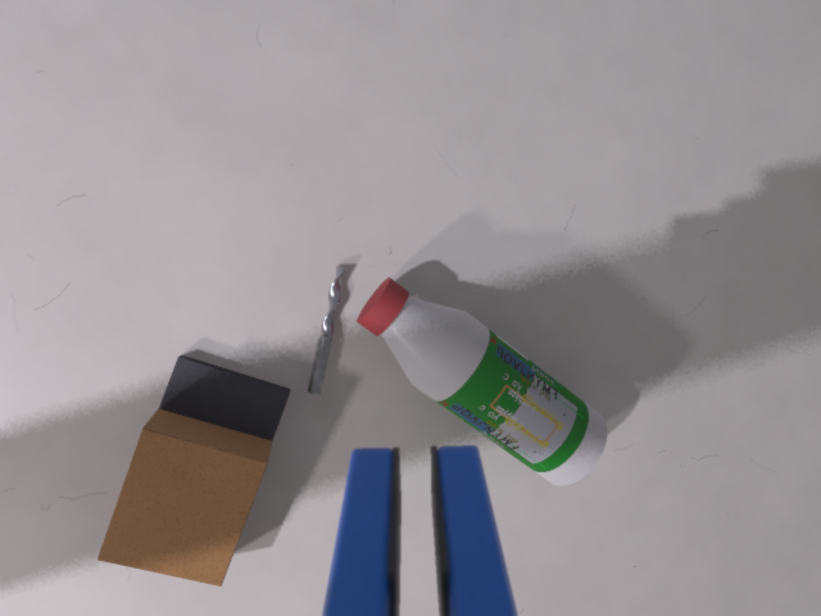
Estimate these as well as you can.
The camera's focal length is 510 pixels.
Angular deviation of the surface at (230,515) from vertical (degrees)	82
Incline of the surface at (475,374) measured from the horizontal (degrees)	3
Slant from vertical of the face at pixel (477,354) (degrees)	72
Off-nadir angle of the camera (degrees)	13
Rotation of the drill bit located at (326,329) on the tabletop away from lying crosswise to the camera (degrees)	77
